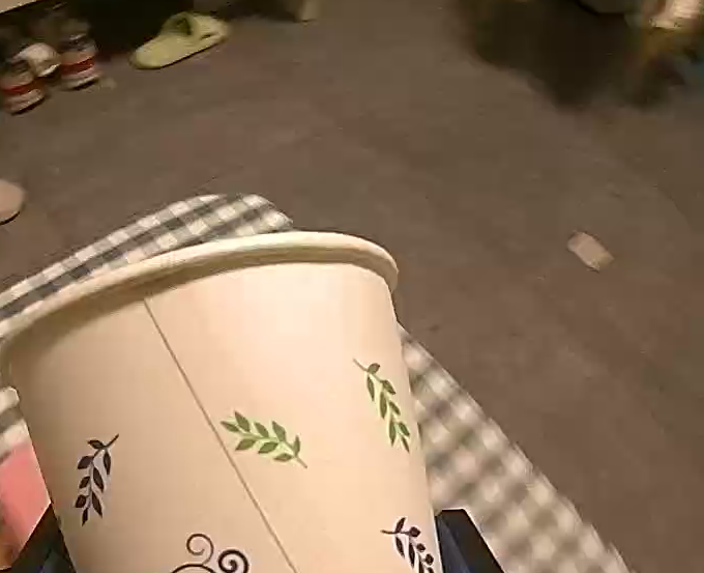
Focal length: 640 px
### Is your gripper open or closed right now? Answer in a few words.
Open, around the cup

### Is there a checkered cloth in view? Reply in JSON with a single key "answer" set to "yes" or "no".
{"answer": "yes"}

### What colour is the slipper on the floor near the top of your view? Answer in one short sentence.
The slipper is yellow-green.

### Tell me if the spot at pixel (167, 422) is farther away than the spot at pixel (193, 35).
no

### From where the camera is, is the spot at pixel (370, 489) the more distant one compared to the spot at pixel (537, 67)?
no

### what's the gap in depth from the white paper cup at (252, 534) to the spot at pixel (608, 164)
~1.37 metres

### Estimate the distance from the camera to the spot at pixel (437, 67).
~1.52 metres

